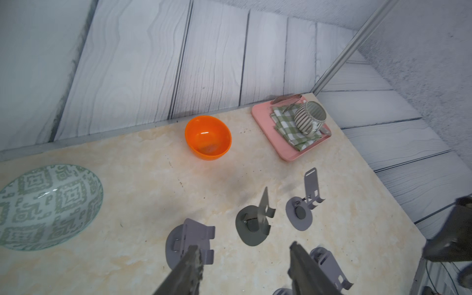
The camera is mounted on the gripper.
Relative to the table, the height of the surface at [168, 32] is 18.7 cm.
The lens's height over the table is 37.7 cm.
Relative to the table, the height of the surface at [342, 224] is 0.0 cm.
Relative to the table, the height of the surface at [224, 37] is 18.3 cm.
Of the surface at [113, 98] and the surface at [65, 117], the surface at [113, 98] is higher.
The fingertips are 27.7 cm off the table.
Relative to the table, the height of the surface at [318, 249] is 0.0 cm.
